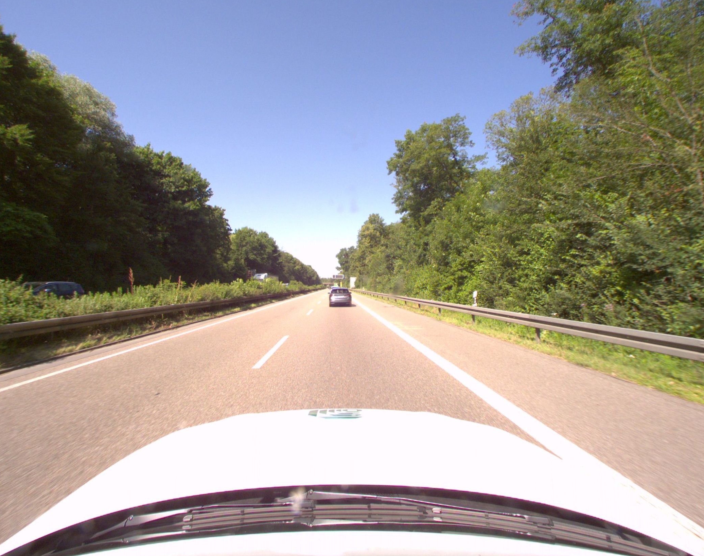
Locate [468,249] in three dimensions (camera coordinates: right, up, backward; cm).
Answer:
(713, 172, -2106)

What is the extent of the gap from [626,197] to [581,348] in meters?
6.14

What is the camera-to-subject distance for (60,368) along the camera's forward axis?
594 centimetres

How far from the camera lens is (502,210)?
1464 centimetres

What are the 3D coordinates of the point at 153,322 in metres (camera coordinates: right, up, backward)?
(-7.37, -1.64, -11.70)

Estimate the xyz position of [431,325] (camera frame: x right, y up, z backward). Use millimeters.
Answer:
(2946, -1766, -12582)

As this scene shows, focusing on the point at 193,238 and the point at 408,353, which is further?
the point at 193,238

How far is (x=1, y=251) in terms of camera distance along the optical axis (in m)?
23.3

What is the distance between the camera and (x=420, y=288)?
92.5ft

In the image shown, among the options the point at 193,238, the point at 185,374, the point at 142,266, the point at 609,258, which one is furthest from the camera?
the point at 193,238

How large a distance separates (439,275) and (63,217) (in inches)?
1264

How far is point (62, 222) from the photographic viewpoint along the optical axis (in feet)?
96.8

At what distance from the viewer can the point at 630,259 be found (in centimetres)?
825

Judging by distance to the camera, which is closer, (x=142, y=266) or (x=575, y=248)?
(x=575, y=248)

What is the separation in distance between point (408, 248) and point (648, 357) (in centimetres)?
3044

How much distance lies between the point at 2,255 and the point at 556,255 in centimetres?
3301

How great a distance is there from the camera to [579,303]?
32.2 feet

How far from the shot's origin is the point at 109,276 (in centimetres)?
3451

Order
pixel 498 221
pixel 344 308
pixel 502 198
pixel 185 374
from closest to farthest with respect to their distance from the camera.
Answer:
pixel 185 374 → pixel 502 198 → pixel 498 221 → pixel 344 308

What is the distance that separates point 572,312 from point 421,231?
99.7 feet

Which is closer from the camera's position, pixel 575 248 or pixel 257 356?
pixel 257 356

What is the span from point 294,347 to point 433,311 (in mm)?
12060

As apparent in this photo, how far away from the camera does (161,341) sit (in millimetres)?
9001
